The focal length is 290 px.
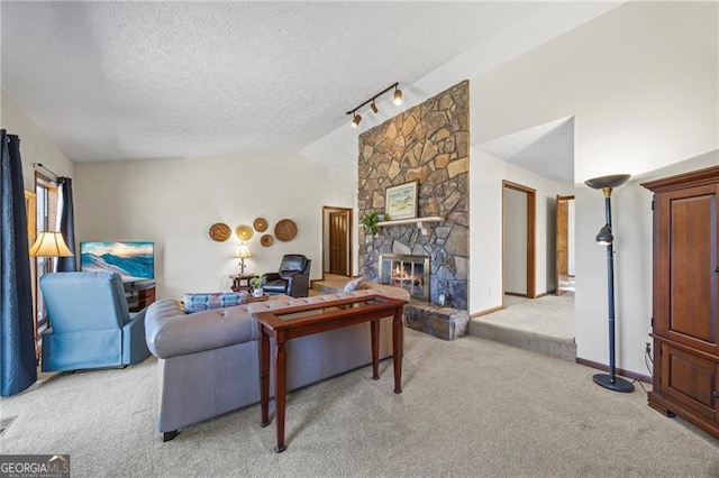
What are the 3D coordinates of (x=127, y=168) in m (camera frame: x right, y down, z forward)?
(-4.23, -1.28, 5.32)

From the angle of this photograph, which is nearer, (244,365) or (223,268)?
(244,365)

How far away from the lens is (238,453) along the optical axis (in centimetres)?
168

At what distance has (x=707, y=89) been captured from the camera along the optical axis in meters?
2.18

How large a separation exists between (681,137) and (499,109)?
1.69m

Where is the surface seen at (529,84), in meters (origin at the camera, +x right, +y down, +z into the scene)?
(1.89, -1.71, 3.24)

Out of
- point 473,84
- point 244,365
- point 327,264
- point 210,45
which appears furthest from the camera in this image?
point 327,264

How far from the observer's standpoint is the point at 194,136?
14.8ft

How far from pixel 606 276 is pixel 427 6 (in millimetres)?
2886

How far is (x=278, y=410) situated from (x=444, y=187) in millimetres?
3417

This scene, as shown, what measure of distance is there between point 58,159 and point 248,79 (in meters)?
3.40

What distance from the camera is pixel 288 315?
1994 mm

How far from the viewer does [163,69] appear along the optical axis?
264 centimetres

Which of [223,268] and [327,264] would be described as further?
[327,264]

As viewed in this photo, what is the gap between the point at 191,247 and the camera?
574 centimetres

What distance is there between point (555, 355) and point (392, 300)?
6.62 ft

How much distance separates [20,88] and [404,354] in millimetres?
4433

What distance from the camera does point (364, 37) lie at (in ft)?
8.73

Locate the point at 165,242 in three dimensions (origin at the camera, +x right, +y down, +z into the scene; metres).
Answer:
(-3.68, 0.07, 5.55)

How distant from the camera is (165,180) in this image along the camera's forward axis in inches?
219

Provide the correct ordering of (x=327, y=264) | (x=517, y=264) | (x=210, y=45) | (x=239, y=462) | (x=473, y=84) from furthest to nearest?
1. (x=327, y=264)
2. (x=517, y=264)
3. (x=473, y=84)
4. (x=210, y=45)
5. (x=239, y=462)

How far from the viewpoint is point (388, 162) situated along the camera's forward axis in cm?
514

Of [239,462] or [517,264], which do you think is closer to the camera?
[239,462]
